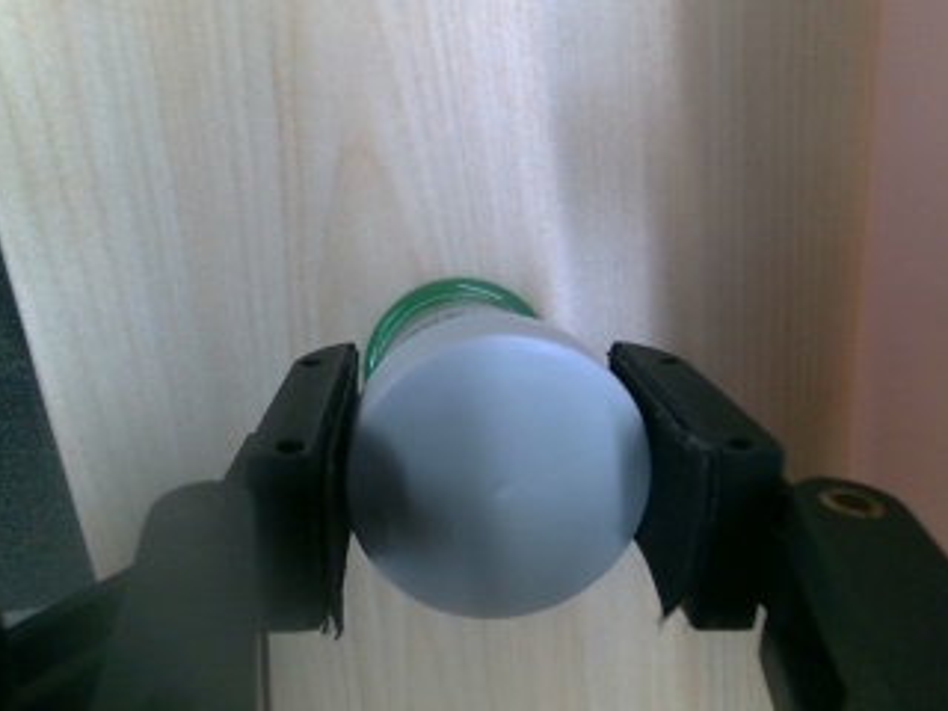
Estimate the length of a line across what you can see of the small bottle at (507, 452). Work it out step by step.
True size ≈ 3.7 cm
Endpoints: (356, 429), (646, 475)
Size in the image = √((646 - 356)² + (475 - 429)²) = 294 px
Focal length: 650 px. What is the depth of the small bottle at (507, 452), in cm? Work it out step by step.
Depth = focal length · true size / size in the image = 650 · 3.7 / 294 = 8.2 cm
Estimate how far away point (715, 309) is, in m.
0.136
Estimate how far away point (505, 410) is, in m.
0.078
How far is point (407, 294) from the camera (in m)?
0.132
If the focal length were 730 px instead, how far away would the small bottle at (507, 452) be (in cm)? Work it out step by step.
Depth = focal length · true size / size in the image = 730 · 3.7 / 294 = 9.2 cm
